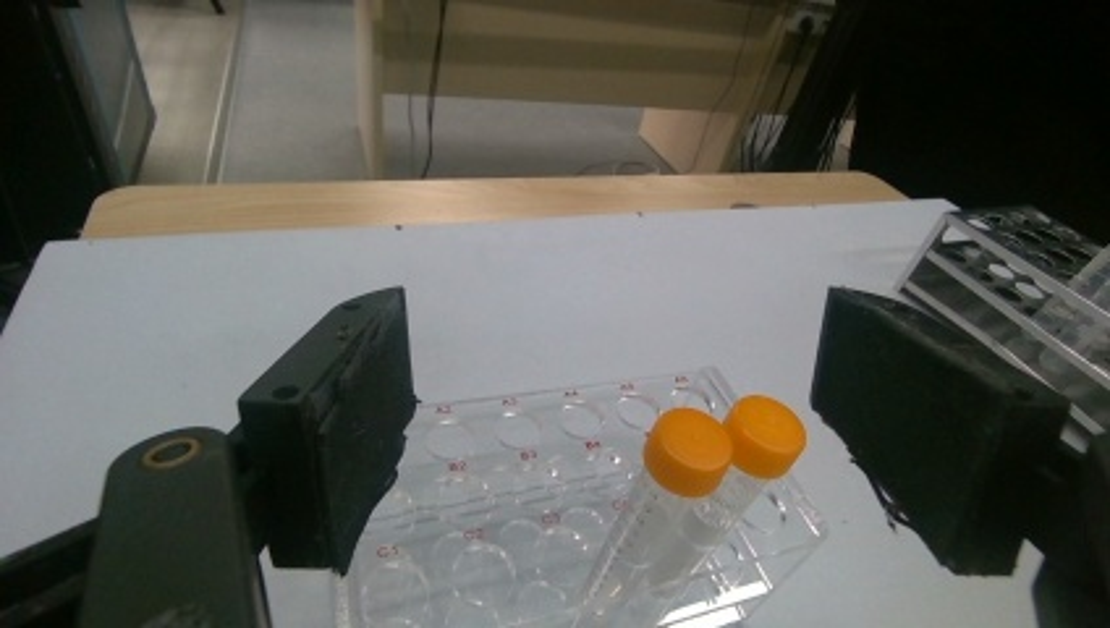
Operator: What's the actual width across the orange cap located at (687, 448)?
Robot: 2 centimetres.
